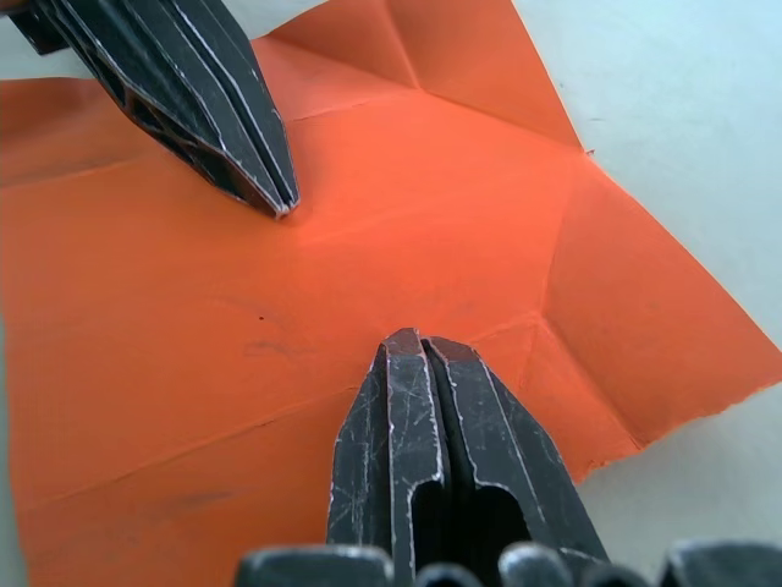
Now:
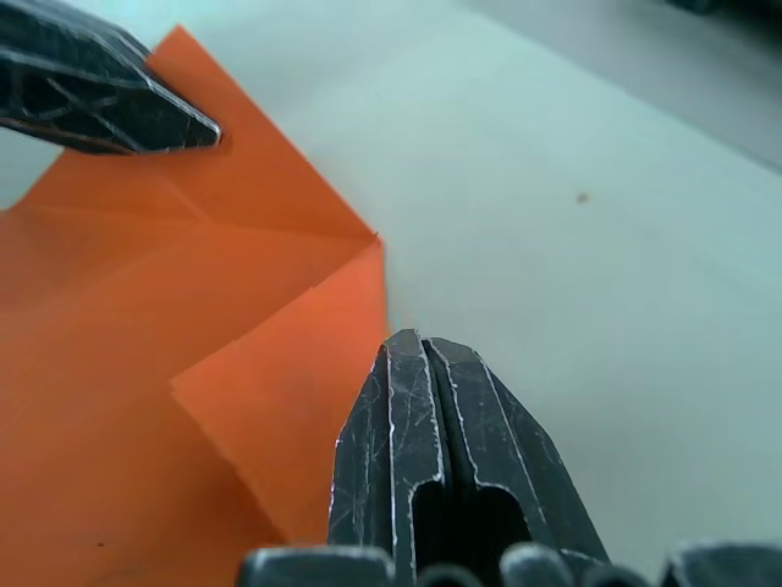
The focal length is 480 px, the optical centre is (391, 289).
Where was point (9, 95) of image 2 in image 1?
moved
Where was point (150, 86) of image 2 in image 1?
moved
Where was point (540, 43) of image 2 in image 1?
out of view
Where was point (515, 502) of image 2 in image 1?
on the gripper
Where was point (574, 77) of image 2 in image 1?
out of view
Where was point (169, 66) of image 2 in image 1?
out of view
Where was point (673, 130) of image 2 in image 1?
out of view
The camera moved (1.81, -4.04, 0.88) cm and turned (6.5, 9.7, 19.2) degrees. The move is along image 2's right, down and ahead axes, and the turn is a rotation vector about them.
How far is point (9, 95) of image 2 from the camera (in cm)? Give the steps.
Same point in image 1: it moved, so can't triangulate
Depth by eye ≈ 10.2 cm
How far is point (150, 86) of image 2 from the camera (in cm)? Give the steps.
Same point in image 1: it moved, so can't triangulate
Depth by eye ≈ 11.1 cm
